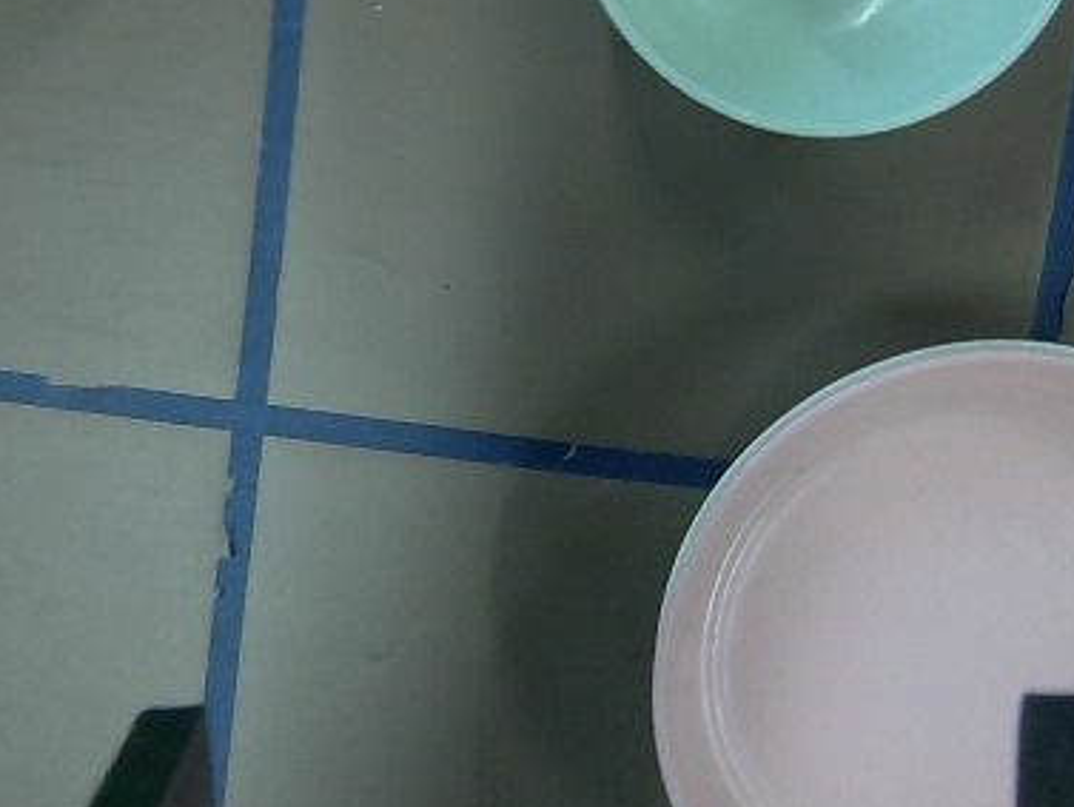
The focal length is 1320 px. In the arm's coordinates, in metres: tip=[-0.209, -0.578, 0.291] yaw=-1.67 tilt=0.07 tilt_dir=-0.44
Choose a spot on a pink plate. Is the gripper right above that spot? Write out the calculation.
Pink plate: at (981, 523)
Where the gripper would land: (530, 401)
Gap right in the image: about 0.141 m
Gap up in the image: about -0.039 m
Image right, in the arm's axes = (cos(yaw), sin(yaw)) = (cos(-1.67), sin(-1.67)) = (-0.099, -0.995)
Image up, in the arm's axes = (-sin(yaw), cos(yaw)) = (0.995, -0.099)
Move = gap right * image right + gap up * image up = 0.141 * (-0.099, -0.995) + (-0.039) * (0.995, -0.099) = (-0.053, -0.136) m
New position = tip + move = (-0.209, -0.578) + (-0.053, -0.136) = (-0.262, -0.714) m
Distance to move = sqrt((-0.053)^2 + (-0.136)^2) = 0.146 m
Lined up (within 0.02 m)? 0.146 >= 0.02, so no
